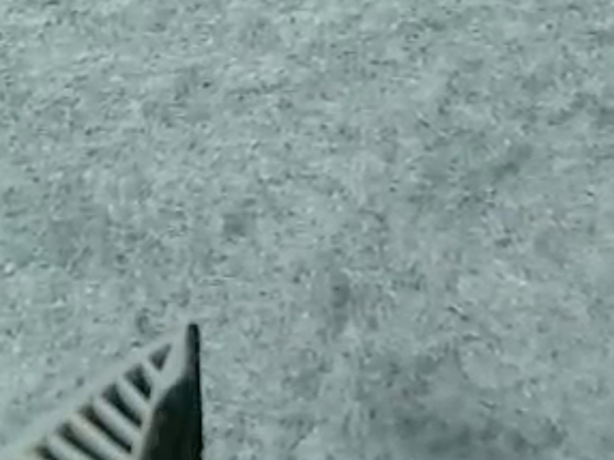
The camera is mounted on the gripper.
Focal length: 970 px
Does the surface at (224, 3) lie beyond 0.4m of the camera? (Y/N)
N

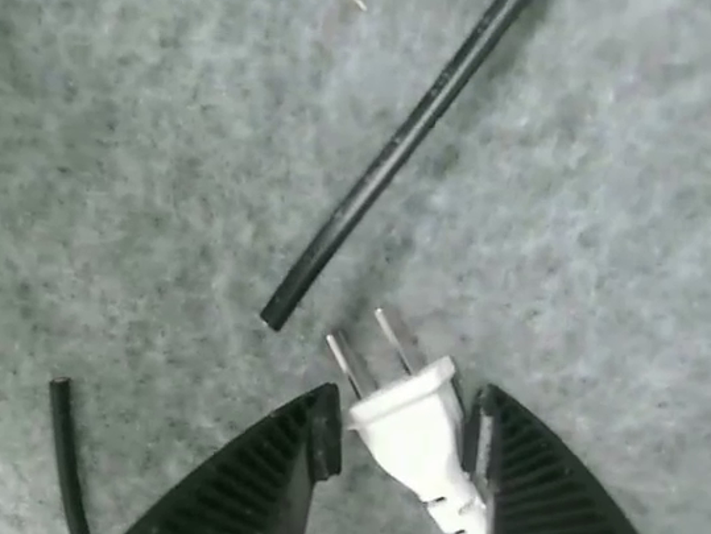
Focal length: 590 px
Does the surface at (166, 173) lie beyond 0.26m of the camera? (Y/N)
N

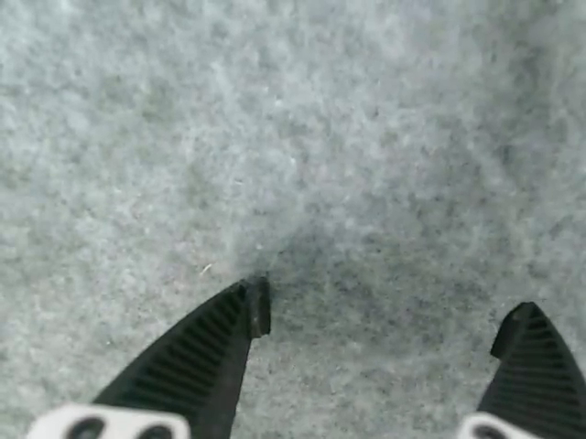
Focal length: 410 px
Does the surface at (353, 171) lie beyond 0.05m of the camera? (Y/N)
Y

